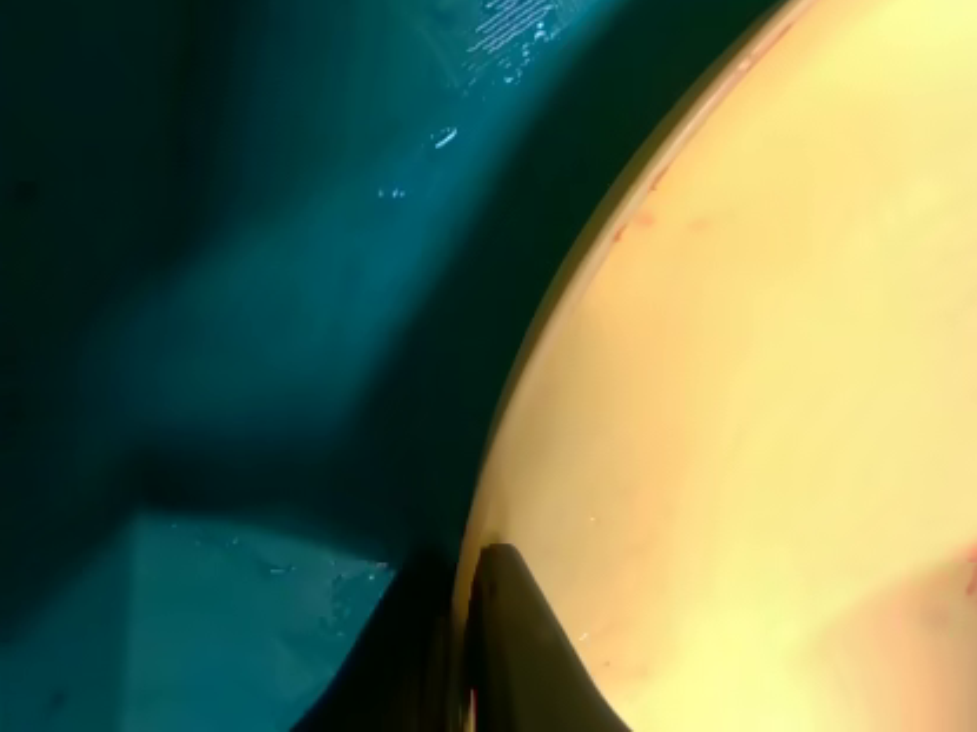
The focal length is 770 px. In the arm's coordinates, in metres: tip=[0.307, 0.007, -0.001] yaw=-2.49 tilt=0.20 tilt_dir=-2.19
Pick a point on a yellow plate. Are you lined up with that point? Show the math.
Yellow plate: at (843, 481)
Spot straight below the gripper: (446, 544)
Gap right in the image: about 0.059 m
Gap up in the image: about 0.003 m
Image right, in the arm's axes = (cos(yaw), sin(yaw)) = (cos(-2.49), sin(-2.49)) = (-0.795, -0.606)
Image up, in the arm's axes = (-sin(yaw), cos(yaw)) = (0.606, -0.795)
Move = gap right * image right + gap up * image up = 0.059 * (-0.795, -0.606) + 0.003 * (0.606, -0.795) = (-0.045, -0.038) m
Target = tip + move = (0.307, 0.007) + (-0.045, -0.038) = (0.262, -0.031) m
Length of the move = sqrt((-0.045)^2 + (-0.038)^2) = 0.059 m
Lined up (within 0.02 m)? 0.059 >= 0.02, so no
